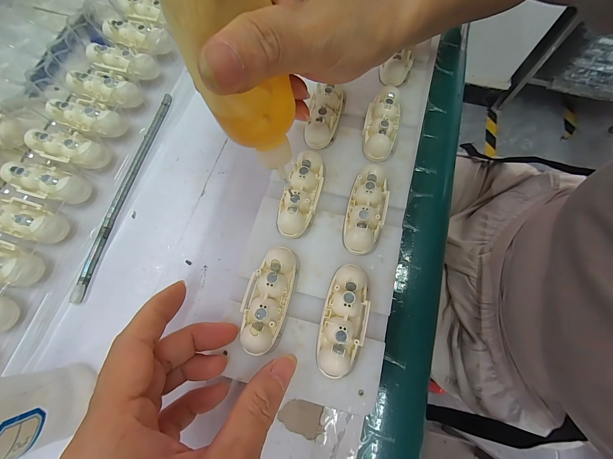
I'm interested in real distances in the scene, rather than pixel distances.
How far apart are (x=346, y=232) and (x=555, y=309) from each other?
20.3 centimetres

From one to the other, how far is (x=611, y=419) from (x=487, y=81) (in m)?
1.39

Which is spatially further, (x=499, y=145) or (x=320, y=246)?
(x=499, y=145)

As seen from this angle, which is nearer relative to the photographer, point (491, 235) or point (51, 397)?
point (51, 397)

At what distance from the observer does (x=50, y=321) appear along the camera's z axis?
18.6 cm

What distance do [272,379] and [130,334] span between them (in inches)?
2.70

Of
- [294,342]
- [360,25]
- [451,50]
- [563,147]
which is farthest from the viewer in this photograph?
[563,147]

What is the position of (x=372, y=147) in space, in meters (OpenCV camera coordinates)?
(0.048, -0.059, 0.197)

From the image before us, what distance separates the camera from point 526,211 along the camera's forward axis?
1.143 ft

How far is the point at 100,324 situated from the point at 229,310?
0.09 metres

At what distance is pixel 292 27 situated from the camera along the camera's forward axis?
106mm

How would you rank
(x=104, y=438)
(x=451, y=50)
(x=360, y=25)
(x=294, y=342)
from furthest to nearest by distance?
1. (x=451, y=50)
2. (x=294, y=342)
3. (x=360, y=25)
4. (x=104, y=438)

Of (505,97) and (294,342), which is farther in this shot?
(505,97)

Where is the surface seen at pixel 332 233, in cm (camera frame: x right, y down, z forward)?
(1.8, 0.3, 18.5)

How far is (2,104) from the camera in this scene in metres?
0.23

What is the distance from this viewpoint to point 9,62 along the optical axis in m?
0.25

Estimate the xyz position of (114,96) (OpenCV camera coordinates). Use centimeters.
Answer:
(-16.0, -11.1, 22.7)

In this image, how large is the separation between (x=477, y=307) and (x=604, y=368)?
0.477 ft

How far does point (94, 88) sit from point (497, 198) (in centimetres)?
48.3

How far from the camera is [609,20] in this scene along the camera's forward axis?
220 millimetres

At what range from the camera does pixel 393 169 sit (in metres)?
0.20

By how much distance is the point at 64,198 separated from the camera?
0.653 ft

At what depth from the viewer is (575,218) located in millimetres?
228
